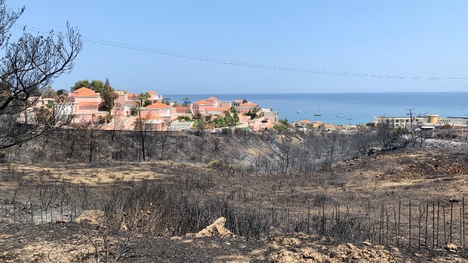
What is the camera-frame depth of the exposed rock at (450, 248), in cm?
768.4
